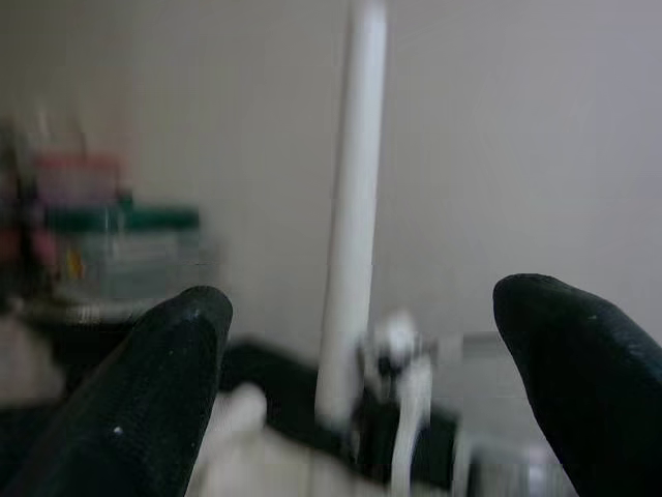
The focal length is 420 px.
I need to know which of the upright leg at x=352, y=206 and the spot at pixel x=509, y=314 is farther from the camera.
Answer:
the upright leg at x=352, y=206
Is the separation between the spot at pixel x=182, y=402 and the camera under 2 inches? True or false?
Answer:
false
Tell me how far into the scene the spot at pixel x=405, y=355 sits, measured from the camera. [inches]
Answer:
~11 inches
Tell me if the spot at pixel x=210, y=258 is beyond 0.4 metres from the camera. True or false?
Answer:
true
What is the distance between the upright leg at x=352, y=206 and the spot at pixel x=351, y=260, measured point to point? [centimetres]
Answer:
~4 centimetres
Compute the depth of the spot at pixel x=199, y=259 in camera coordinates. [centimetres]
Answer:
~88 centimetres
